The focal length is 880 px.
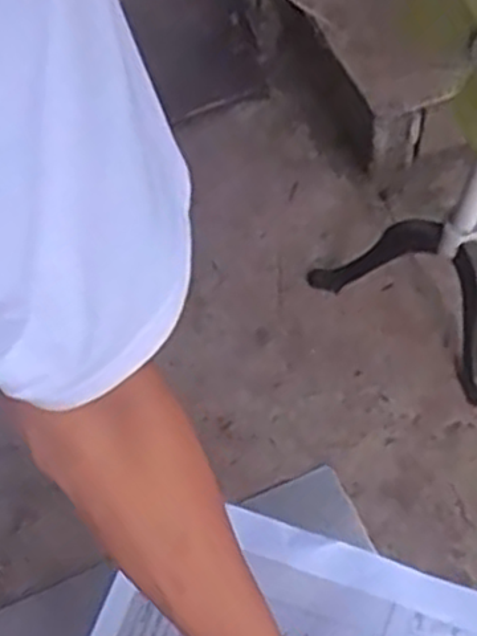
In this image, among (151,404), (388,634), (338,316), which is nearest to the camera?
(151,404)

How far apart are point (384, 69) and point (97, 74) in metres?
1.49

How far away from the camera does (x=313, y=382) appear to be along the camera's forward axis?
5.048 ft

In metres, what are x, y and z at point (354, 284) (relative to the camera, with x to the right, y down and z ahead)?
(0.222, -0.062, 1.674)

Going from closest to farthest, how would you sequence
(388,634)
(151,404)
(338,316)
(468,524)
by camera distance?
(151,404), (388,634), (468,524), (338,316)

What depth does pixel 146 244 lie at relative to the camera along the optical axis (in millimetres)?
363

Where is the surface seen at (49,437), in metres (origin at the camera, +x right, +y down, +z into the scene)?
(-0.092, 0.059, 0.431)

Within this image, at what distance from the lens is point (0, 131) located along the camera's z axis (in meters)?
0.28

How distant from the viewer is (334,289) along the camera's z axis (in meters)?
1.65

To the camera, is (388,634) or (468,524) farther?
(468,524)

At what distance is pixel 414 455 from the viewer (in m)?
1.50

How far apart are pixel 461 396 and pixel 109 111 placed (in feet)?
4.36

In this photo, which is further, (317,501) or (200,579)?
(317,501)

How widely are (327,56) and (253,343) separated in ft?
2.13

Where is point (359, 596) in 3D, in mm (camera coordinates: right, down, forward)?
(92, 213, 648)

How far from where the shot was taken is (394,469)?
148.9 cm

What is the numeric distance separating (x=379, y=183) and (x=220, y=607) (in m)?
1.37

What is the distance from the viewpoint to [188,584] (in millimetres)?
468

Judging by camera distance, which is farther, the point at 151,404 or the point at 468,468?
the point at 468,468

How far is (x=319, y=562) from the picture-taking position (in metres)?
0.66

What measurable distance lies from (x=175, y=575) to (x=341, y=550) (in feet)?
0.77

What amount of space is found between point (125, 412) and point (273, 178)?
148.4cm

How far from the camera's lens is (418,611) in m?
0.64
